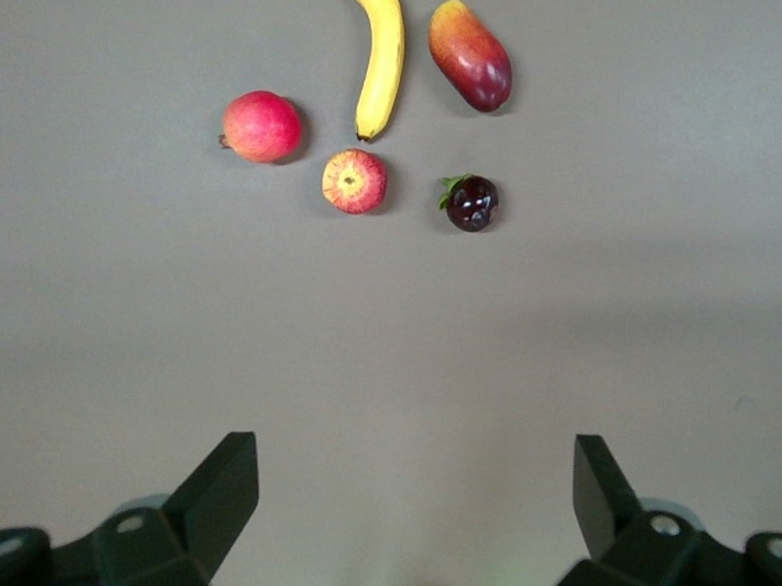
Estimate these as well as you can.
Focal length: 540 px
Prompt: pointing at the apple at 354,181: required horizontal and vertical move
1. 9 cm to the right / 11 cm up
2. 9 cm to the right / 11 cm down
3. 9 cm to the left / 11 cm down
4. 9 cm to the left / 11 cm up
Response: 4. 9 cm to the left / 11 cm up

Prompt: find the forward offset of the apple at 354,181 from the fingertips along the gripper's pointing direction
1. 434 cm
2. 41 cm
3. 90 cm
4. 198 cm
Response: 2. 41 cm

